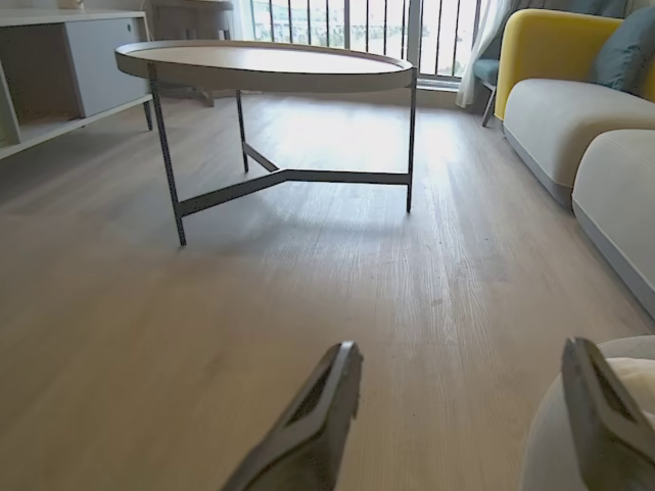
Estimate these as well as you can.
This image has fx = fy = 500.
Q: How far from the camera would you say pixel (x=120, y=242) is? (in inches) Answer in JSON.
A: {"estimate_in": 60.0}
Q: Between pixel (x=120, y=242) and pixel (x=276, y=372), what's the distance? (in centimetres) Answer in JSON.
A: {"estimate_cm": 74.8}
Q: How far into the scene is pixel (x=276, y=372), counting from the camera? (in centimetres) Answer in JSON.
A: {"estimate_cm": 97.8}
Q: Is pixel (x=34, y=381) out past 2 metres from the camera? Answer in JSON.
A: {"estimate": false}
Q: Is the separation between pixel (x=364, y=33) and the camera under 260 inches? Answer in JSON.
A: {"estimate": true}
